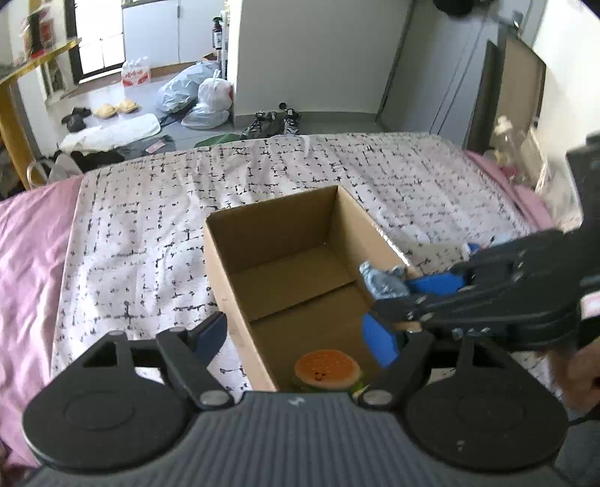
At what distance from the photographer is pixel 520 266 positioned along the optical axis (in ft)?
0.417

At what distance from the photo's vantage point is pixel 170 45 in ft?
5.612

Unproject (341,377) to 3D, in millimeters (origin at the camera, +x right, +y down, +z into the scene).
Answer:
(39, 108, 221)

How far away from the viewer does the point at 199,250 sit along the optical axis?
13.82 inches

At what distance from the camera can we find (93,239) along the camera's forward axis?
1.129ft

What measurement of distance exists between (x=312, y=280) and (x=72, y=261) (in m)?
0.351

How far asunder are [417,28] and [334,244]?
1.555 metres

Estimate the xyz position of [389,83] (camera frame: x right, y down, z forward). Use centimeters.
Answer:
(58.4, -104.6, 144.8)

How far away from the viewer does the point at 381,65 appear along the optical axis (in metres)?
1.343

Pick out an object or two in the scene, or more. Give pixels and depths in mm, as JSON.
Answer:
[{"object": "open cardboard box", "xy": [285, 229], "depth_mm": 320}, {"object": "plush hamburger", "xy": [326, 371], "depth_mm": 227}]

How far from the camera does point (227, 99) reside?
4.229ft

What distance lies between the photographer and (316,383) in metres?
0.216

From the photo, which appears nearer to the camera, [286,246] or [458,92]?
[286,246]

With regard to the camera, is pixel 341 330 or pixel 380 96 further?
pixel 380 96

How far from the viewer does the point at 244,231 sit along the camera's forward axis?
11.62 inches

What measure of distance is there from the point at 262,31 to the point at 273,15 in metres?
0.101

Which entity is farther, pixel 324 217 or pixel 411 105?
pixel 411 105

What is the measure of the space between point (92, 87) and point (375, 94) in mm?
2500
